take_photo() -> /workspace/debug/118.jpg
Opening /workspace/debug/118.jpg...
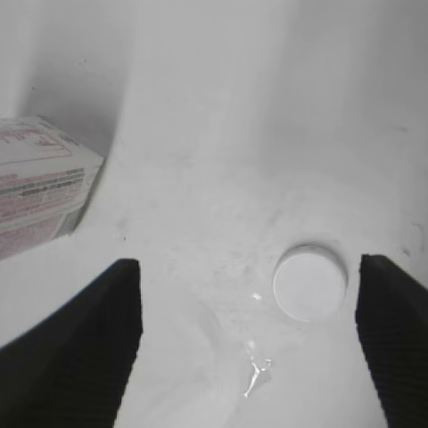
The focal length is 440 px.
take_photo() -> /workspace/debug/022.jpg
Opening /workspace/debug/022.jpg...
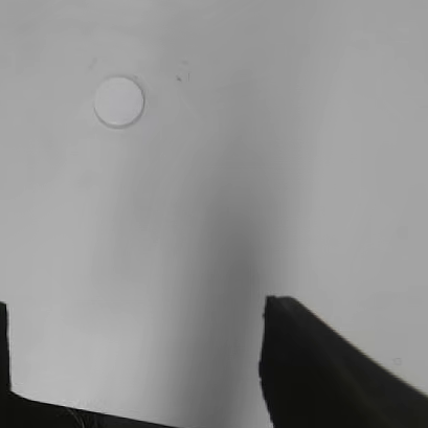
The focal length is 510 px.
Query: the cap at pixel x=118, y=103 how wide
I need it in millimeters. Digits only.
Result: 40
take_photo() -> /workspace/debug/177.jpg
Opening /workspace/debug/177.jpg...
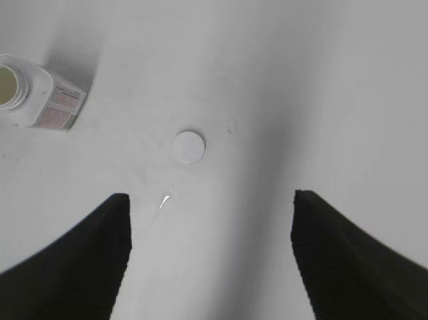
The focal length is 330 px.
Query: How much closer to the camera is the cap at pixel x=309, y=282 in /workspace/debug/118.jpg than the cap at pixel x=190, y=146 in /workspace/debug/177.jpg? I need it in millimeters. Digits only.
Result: 154
